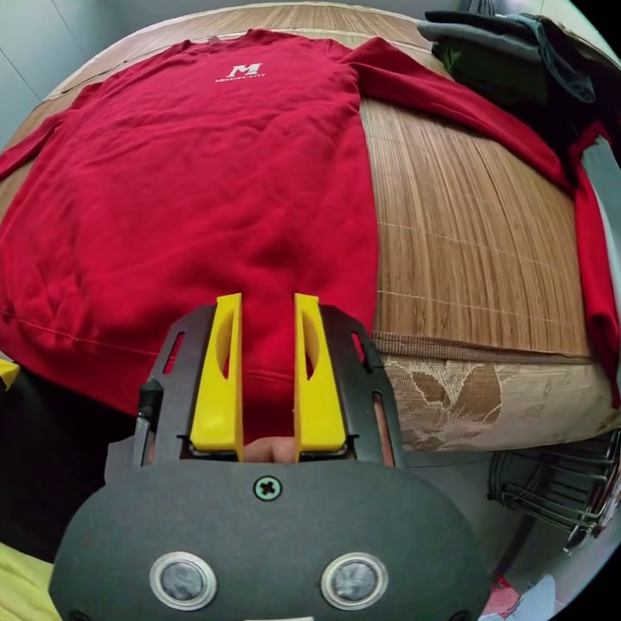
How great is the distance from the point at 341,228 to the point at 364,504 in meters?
0.197

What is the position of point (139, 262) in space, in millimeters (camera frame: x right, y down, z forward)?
(-159, -46, 181)

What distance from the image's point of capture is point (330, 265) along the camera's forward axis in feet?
0.635

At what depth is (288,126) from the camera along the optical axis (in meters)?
0.237

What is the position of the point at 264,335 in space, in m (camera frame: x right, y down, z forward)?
(-0.035, 0.019, 0.178)

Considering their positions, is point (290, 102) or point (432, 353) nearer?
point (432, 353)

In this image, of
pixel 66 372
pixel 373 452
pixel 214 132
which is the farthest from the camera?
pixel 214 132

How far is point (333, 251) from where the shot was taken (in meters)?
0.197

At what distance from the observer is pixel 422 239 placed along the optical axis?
22.2cm

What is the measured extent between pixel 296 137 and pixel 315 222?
124 millimetres

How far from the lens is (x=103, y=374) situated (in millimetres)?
159

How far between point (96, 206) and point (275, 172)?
0.746ft

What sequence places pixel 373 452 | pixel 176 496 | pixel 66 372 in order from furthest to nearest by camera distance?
pixel 66 372 → pixel 373 452 → pixel 176 496

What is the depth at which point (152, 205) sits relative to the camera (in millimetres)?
201

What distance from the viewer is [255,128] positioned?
0.784 feet

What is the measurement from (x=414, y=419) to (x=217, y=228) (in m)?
0.247

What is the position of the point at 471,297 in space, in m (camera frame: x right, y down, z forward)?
(0.163, -0.012, 0.210)

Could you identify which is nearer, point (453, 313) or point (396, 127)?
point (453, 313)

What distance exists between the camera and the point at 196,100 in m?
0.257

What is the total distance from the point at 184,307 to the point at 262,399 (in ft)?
0.316

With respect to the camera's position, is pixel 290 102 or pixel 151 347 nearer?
pixel 151 347

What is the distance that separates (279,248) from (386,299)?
10.1 cm

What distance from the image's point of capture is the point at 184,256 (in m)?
0.183
